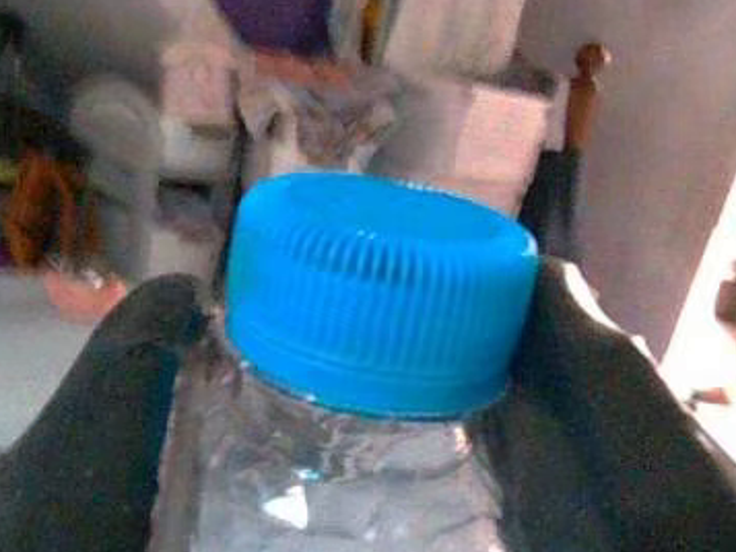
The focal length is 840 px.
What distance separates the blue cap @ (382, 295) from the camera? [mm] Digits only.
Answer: 73
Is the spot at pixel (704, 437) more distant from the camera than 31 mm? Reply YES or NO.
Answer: YES
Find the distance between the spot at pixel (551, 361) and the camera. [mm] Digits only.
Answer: 82
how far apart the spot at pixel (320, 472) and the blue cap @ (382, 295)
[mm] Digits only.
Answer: 23
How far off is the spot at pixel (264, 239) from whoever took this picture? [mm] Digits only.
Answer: 75
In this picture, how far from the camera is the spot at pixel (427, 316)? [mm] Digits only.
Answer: 74
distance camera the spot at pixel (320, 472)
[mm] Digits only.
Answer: 86
